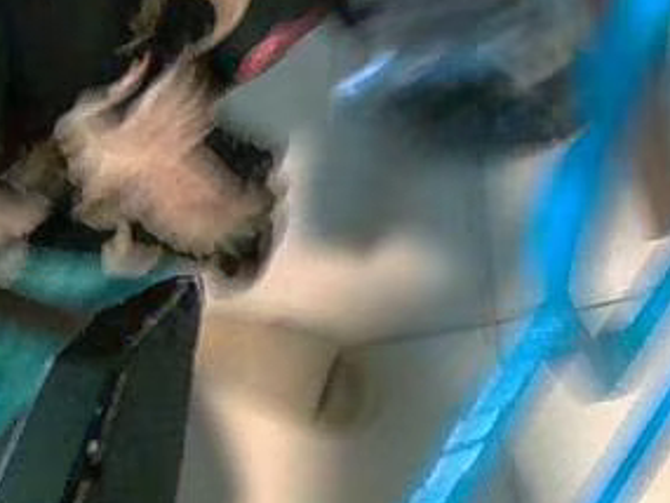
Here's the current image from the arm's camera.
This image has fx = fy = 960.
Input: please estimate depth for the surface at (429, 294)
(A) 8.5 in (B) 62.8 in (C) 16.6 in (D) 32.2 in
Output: D
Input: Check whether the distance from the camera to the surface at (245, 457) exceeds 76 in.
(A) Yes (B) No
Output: B
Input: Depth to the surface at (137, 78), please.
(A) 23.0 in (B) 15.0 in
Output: B
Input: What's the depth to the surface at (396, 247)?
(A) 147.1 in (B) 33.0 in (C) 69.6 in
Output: B
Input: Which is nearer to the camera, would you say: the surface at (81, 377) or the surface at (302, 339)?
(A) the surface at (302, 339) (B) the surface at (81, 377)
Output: B
